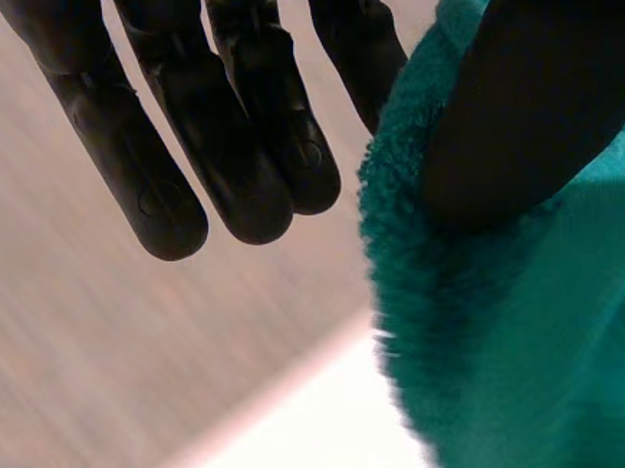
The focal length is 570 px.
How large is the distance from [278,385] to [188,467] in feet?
0.39

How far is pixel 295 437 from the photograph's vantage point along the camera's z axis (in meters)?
0.50

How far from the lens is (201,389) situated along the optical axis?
57.7 cm

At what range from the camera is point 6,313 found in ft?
1.68

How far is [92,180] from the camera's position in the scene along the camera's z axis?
0.52m

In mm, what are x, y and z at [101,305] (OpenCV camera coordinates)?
(-200, 68, 537)

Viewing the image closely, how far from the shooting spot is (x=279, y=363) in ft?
1.96

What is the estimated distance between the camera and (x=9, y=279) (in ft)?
1.67

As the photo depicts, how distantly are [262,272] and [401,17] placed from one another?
303 mm

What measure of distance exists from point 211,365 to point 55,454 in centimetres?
16.8

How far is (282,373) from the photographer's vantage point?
1.965ft

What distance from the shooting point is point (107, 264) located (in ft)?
1.75

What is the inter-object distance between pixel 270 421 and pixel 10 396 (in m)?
0.24

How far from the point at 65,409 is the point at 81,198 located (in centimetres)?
20.3

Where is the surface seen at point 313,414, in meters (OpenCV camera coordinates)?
(0.002, 0.167, 0.516)

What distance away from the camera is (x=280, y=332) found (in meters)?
0.59

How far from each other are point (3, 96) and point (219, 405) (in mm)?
355

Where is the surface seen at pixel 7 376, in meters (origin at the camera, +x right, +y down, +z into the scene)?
(-0.280, 0.132, 0.517)
